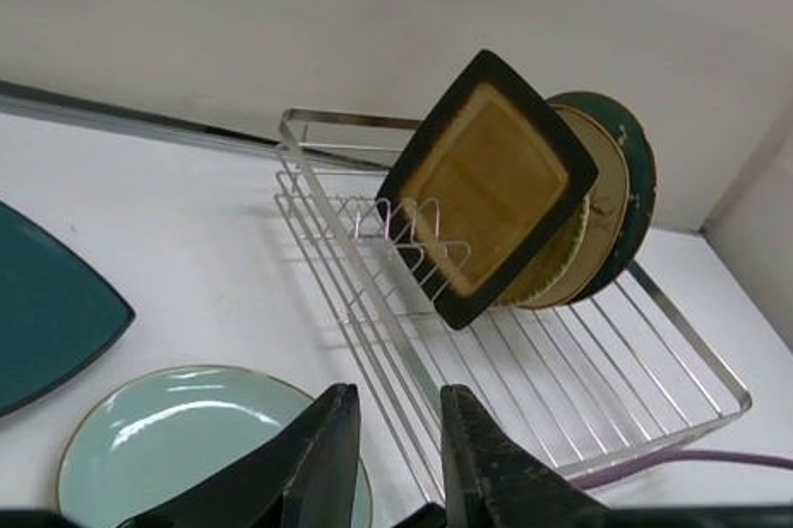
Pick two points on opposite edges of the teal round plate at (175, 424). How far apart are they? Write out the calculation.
Real span ≈ 16.0 cm
Edge pixels: (59, 494), (263, 374)
Span in the image = √((263 - 59)² + (494 - 374)²) = 237 px
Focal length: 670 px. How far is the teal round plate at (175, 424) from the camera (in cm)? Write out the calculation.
Depth = focal length · real span / span in the image = 670 · 16.0 / 237 = 45.2 cm
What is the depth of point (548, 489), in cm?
8.6
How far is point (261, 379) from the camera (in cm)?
51.3
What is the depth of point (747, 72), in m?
0.894
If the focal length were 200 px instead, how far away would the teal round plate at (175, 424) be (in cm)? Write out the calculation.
Depth = focal length · real span / span in the image = 200 · 16.0 / 237 = 13.5 cm
